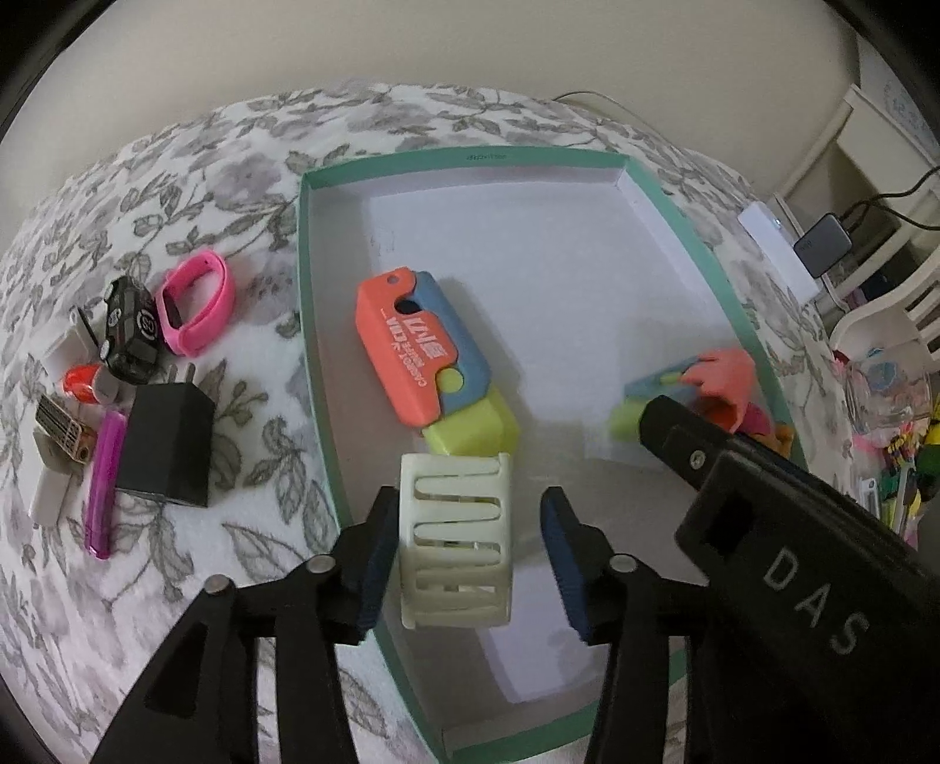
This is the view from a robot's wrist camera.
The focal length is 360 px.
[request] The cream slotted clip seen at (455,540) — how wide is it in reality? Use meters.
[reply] About 0.030 m, judging by the image.
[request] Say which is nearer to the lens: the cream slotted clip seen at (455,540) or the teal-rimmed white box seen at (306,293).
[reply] I'd say the cream slotted clip.
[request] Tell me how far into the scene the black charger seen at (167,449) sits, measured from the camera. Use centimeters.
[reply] Close to 10.6 cm.
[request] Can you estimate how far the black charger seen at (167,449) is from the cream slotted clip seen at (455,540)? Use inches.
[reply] Best guess: 4.7 in.
